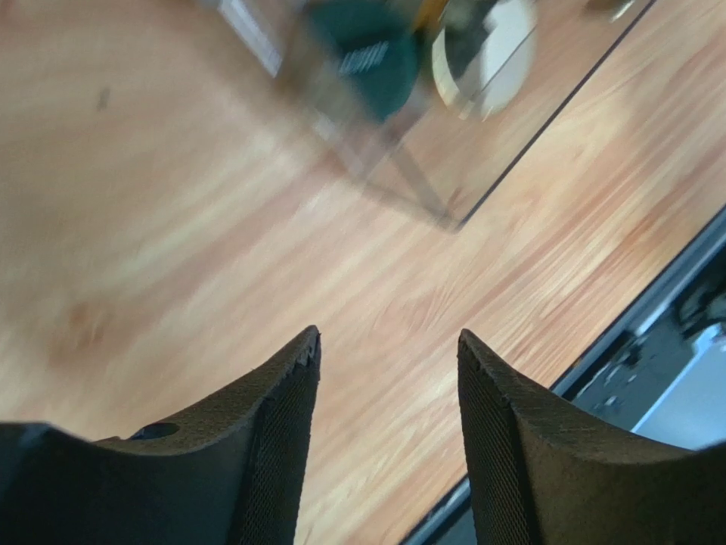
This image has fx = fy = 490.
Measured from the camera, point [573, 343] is 39.5 cm away.
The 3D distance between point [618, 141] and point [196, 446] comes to 36.5 cm.
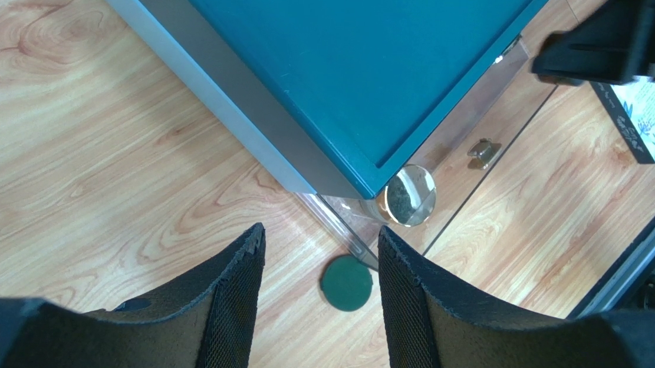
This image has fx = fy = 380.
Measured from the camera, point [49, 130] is 28.3 cm away.
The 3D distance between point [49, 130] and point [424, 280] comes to 30.8 cm.
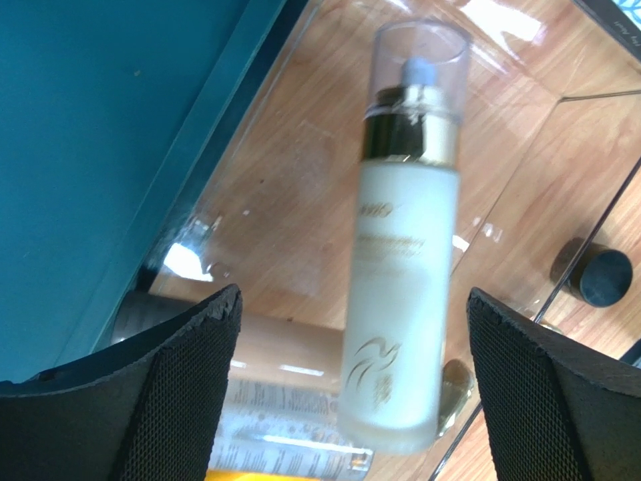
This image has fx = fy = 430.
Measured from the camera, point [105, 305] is 13.9 cm away.
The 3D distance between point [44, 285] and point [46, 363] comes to 2.5 cm.
